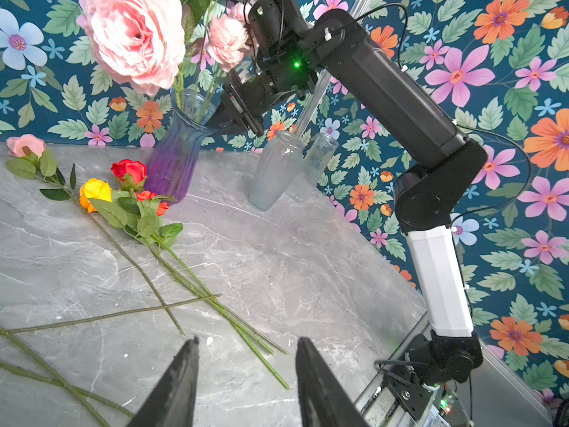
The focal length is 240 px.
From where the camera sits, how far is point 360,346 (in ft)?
1.68

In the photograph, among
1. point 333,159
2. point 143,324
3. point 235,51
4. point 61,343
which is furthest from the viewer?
point 333,159

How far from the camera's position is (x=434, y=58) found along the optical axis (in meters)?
0.72

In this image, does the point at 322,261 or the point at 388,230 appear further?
the point at 388,230

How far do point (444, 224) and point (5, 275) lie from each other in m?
0.62

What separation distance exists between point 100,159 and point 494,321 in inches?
42.29

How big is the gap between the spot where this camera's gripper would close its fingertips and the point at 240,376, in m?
0.32

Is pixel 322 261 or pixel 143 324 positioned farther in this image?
pixel 322 261

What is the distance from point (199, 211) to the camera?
55.3 cm

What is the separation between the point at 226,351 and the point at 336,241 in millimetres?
465

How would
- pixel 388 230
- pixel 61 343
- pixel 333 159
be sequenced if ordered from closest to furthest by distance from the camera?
pixel 61 343 < pixel 388 230 < pixel 333 159

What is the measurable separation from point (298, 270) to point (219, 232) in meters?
0.21

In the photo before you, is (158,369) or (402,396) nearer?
(158,369)

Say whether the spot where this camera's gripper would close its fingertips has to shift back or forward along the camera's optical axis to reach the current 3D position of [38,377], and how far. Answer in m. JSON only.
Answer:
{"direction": "forward", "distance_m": 0.141}

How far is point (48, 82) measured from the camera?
0.43 m

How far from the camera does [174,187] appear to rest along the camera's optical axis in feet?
1.57

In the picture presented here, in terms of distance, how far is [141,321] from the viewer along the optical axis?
330mm

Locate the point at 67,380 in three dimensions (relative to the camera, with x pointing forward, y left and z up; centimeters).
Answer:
(24.6, 26.1, -18.9)

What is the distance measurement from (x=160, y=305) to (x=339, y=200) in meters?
0.75

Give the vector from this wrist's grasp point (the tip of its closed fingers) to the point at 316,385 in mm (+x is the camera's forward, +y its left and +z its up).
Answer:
(-23, -24, 6)

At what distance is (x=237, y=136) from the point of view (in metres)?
0.86

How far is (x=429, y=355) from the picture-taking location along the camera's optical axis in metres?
0.49

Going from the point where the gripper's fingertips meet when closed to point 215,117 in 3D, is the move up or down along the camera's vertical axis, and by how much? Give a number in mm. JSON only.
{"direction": "up", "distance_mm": 209}

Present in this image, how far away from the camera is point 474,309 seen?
0.73m

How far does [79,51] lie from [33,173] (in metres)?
0.25

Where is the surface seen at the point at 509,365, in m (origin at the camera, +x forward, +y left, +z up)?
(0.699, -0.569, -0.365)

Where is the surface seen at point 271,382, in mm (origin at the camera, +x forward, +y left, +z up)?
(370, 22, -248)
